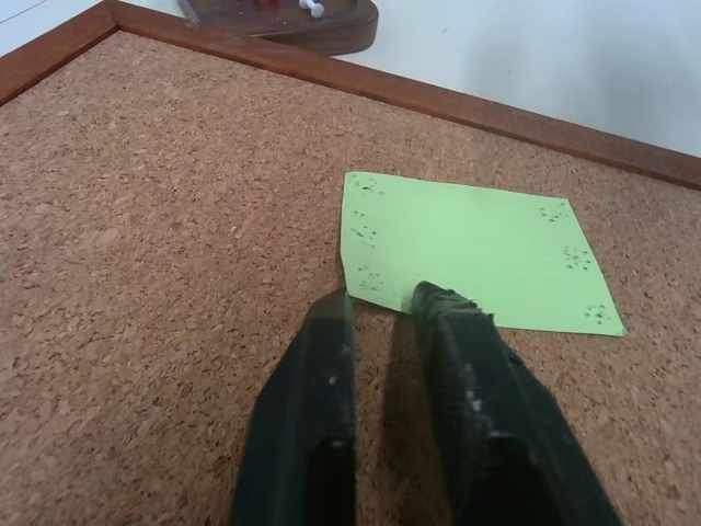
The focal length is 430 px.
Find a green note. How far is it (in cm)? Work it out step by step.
Location: (466, 260)
Opposite edges: (341, 236), (601, 272)
Size in pixels = √((601 - 341)² + (272 - 236)²) = 262 px
Physical size ≈ 7.6 cm
Depth = focal length × physical size / size in pixels = 430 × 7.6 / 262 = 12.5 cm
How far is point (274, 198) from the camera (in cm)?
12.7
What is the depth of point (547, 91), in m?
0.207
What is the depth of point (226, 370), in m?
0.094
